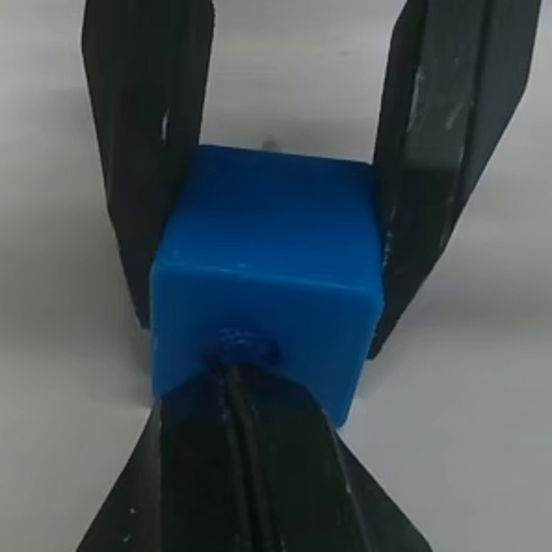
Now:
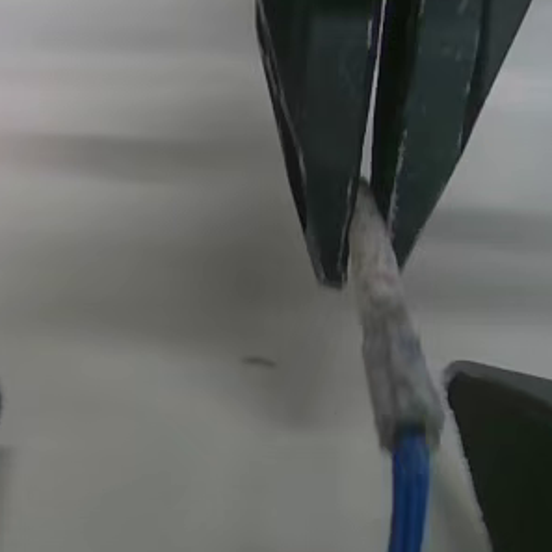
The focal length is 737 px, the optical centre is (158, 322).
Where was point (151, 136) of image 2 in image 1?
[54, 201]
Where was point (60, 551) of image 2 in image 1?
out of view
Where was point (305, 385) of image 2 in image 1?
out of view
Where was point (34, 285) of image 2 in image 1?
out of view
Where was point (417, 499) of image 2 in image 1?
on the gripper
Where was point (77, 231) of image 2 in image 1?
out of view
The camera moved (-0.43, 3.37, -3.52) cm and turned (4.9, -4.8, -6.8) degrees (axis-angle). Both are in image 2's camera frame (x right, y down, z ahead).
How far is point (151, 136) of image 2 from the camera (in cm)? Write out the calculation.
In image 1: (54, 201)
Lens distortion: small
With the camera's turn undone = (54, 201) rotated by (-4.9, 4.8, 6.8) degrees = (128, 258)
Disparity in y = 258 - 136 = 122 px
Pixels from centre = 258 - 322 = -64 px
Depth = (focal length · move down - pixels from centre · move ahead) / disparity = (737 · 3.37 - (-64) · (-3.52)) / 122 = (2483.69 - 225.28) / 122 = 2258.41 / 122 = 18.5 cm
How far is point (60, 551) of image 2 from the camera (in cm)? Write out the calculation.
In image 1: out of view, so can't triangulate
Depth ≈ 10.2 cm
